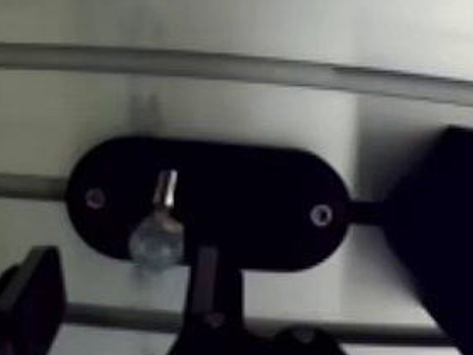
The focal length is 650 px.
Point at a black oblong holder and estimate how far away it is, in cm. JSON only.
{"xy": [250, 191], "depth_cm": 23.1}
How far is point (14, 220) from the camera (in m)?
0.242
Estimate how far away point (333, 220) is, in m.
0.234
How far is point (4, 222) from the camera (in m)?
0.242
